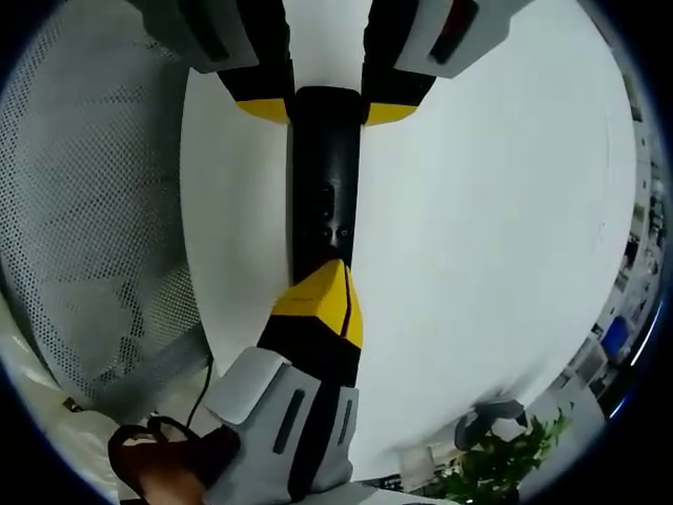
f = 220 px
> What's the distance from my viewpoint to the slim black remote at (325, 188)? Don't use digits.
thirteen centimetres
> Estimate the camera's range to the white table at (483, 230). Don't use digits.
fifteen centimetres
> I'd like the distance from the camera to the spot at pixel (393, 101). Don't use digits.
seven centimetres
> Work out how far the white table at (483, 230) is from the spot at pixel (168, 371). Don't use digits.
thirty-one centimetres
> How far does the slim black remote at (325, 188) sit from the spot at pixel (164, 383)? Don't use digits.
twenty-three centimetres
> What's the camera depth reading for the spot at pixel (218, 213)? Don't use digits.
fourteen centimetres
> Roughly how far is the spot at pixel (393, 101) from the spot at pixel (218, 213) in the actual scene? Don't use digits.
thirteen centimetres
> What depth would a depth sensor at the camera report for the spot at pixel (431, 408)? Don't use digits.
twenty-four centimetres
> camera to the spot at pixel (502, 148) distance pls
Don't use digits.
twelve centimetres
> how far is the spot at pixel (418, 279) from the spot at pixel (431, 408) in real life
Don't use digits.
twenty-eight centimetres
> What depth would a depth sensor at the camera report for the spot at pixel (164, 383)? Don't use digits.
thirteen centimetres
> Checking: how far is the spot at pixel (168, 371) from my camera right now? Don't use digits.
fourteen centimetres
